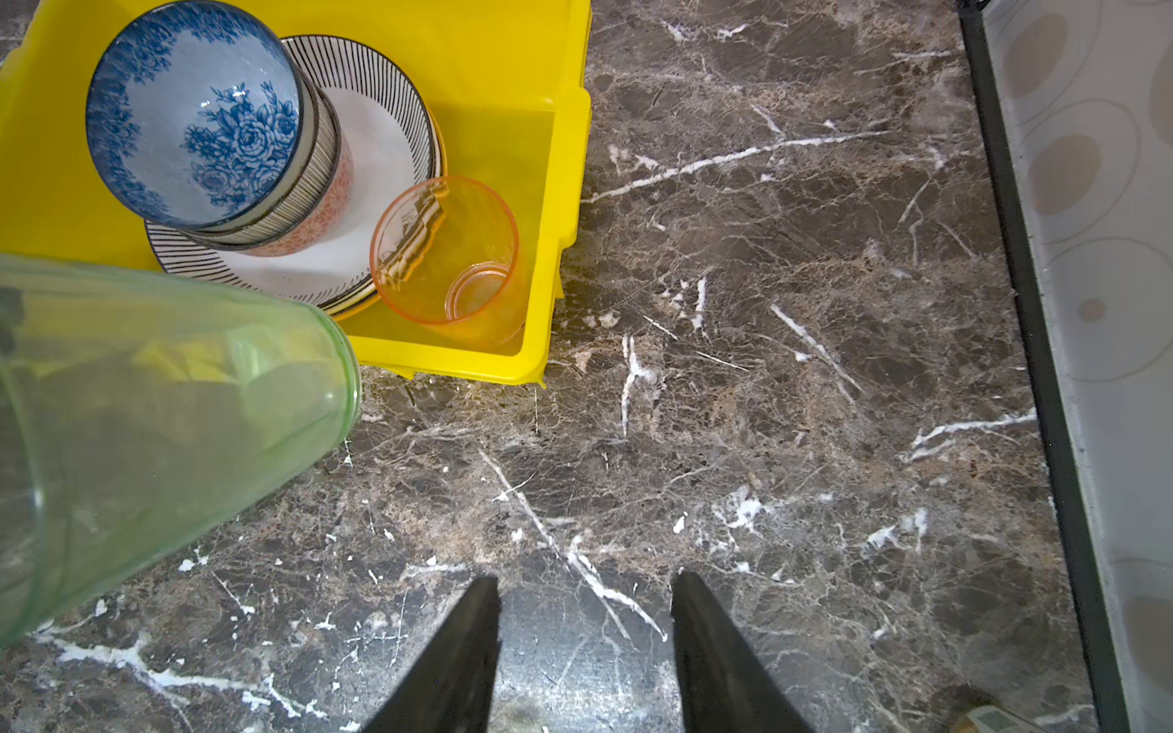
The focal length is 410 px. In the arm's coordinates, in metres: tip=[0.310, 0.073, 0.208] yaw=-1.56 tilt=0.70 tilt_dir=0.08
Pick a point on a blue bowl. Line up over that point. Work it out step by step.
Blue bowl: at (193, 105)
Spot straight below the gripper: (597, 509)
Gap right in the image ≈ -0.246 m
Gap up in the image ≈ 0.231 m
Image right, in the arm's axes = (cos(yaw), sin(yaw)) = (cos(-1.56), sin(-1.56)) = (0.011, -1.000)
Image up, in the arm's axes = (-sin(yaw), cos(yaw)) = (1.000, 0.011)
Move = gap right × image right + gap up × image up = -0.246 × (0.011, -1.000) + 0.231 × (1.000, 0.011) = (0.228, 0.249) m
Goal = tip + move = (0.310, 0.073) + (0.228, 0.249) = (0.538, 0.322) m
Distance to move = √(0.228² + 0.249²) = 0.338 m
Already lined up (within 0.02 m)? 0.338 ≥ 0.02, so no
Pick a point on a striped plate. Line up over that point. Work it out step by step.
Striped plate: at (388, 128)
Spot straight below the gripper: (597, 509)
Gap right in the image ≈ -0.153 m
Gap up in the image ≈ 0.259 m
Image right, in the arm's axes = (cos(yaw), sin(yaw)) = (cos(-1.56), sin(-1.56)) = (0.011, -1.000)
Image up, in the arm's axes = (-sin(yaw), cos(yaw)) = (1.000, 0.011)
Move = gap right × image right + gap up × image up = -0.153 × (0.011, -1.000) + 0.259 × (1.000, 0.011) = (0.257, 0.156) m
Goal = tip + move = (0.310, 0.073) + (0.257, 0.156) = (0.567, 0.229) m
Distance to move = √(0.257² + 0.156²) = 0.301 m
Already lined up (within 0.02 m)? 0.301 ≥ 0.02, so no
